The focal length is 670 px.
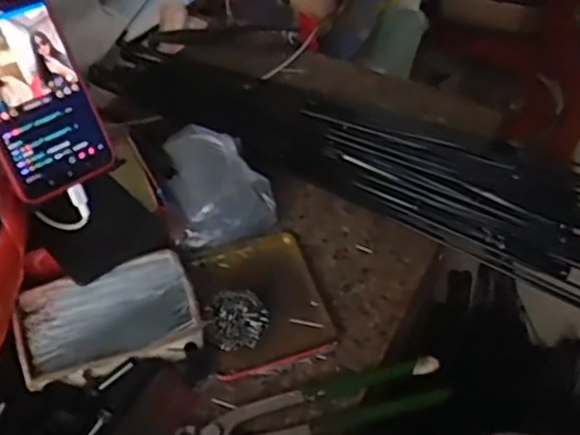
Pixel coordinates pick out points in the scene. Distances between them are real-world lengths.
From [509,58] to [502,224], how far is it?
1.142m

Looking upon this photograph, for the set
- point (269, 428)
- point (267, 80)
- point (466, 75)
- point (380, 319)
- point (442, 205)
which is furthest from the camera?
point (466, 75)

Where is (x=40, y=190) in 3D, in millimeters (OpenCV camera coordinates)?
(-179, -19, 493)

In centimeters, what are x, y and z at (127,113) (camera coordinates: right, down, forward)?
(-16.9, -10.8, 71.2)

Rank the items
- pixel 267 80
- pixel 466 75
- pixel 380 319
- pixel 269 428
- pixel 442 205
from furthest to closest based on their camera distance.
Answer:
pixel 466 75 → pixel 267 80 → pixel 442 205 → pixel 380 319 → pixel 269 428

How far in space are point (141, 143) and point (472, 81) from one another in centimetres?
129.5

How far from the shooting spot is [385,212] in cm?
61.3

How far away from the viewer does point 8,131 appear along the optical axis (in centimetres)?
47.4

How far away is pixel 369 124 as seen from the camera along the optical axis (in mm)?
677

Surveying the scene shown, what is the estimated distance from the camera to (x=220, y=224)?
0.578 m

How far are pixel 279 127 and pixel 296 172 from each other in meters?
0.050

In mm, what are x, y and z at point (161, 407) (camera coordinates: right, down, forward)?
(-93, 137, 490)

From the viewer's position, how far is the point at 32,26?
0.476 meters

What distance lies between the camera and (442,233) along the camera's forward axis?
1.951 feet

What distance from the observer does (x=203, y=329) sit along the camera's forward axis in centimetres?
51.8

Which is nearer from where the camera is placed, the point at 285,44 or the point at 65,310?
the point at 65,310

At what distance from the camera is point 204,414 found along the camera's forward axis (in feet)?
1.620

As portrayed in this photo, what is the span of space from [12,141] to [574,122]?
138.2cm

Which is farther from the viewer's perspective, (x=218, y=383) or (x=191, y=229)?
(x=191, y=229)

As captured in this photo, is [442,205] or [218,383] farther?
[442,205]

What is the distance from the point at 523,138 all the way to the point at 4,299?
1.390 meters

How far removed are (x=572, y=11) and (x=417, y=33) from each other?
49.9 centimetres

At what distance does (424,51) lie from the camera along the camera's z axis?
1.615 metres
